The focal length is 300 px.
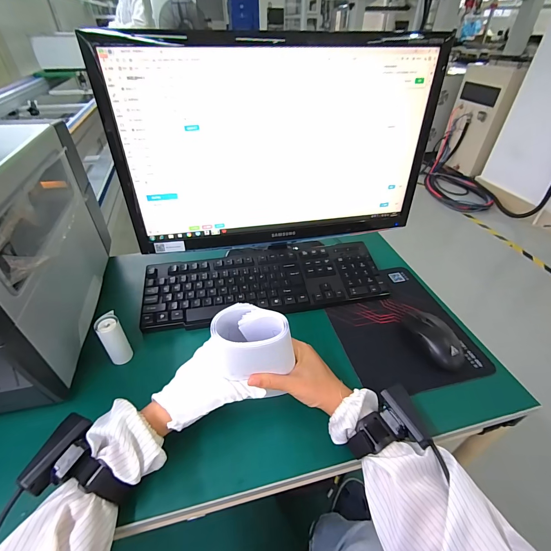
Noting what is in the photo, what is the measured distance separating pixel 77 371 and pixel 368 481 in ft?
1.434

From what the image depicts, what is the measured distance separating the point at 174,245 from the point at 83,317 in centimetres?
19.6

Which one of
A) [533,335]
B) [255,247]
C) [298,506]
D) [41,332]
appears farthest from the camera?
[533,335]

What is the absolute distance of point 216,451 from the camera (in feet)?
1.254

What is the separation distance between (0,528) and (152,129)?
0.493m

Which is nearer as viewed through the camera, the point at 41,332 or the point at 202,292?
the point at 41,332

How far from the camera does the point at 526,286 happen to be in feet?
6.694

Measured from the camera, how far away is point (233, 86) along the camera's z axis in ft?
1.437

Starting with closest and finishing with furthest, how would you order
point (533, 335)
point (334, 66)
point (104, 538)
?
point (104, 538) → point (334, 66) → point (533, 335)

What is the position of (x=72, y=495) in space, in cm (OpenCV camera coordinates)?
(-20.0, 21.7, 29.8)

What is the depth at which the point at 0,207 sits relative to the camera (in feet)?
1.093

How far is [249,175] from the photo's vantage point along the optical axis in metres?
0.521

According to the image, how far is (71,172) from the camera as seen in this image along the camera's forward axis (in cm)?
53.9

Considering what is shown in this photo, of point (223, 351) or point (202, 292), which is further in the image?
point (202, 292)

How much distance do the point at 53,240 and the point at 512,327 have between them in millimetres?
2632

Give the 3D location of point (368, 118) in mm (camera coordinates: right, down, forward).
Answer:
(158, -268, 514)

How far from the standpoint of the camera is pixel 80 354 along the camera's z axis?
489 millimetres

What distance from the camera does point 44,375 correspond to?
1.296 feet

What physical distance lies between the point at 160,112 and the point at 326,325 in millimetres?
424

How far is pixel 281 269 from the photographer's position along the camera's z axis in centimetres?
59.9

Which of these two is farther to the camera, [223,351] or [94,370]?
[94,370]

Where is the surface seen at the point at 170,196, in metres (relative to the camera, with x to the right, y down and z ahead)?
(-0.176, -0.132, 0.509)

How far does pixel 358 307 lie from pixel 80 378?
482mm
